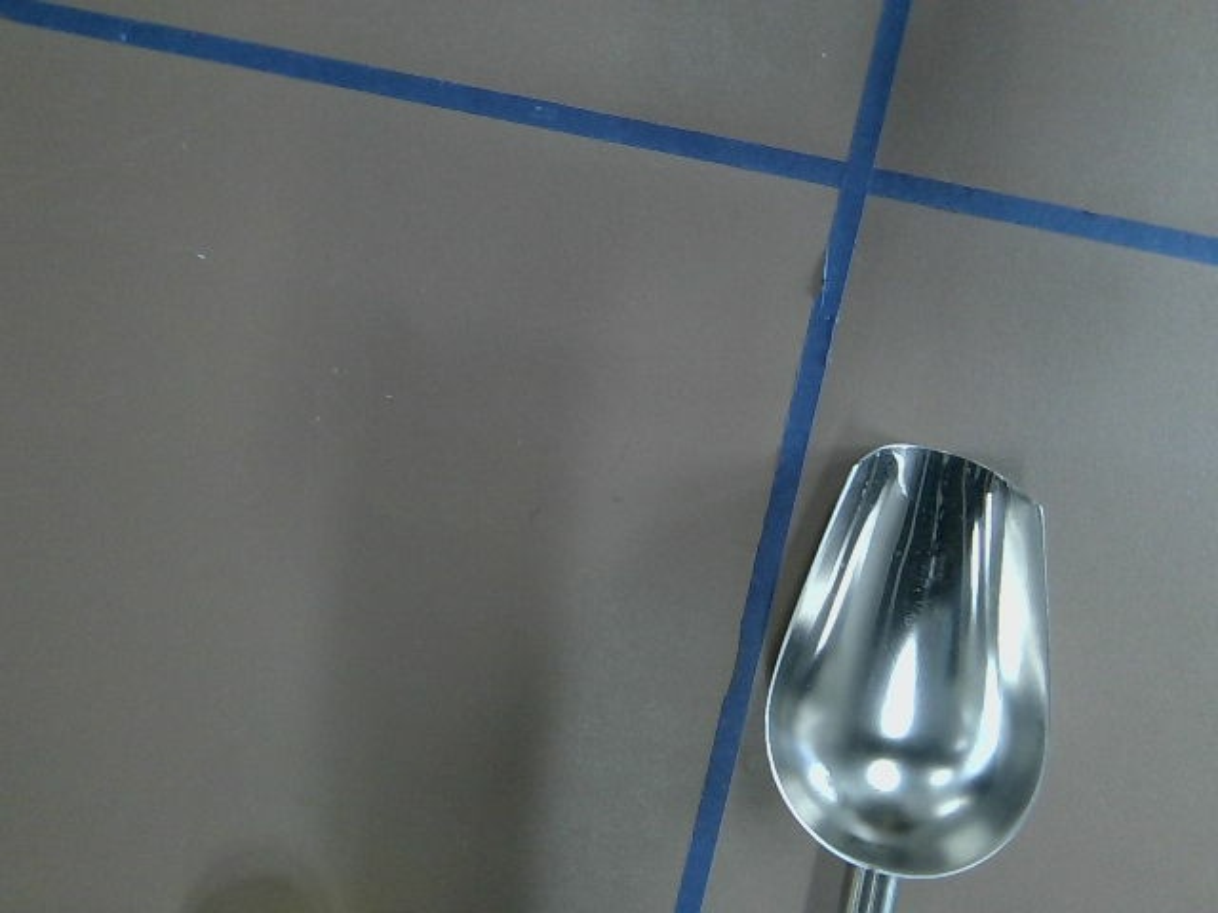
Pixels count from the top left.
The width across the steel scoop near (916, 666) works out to 3.8 inches.
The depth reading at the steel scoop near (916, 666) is 12.7 inches.
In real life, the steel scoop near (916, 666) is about 6.0 inches long.
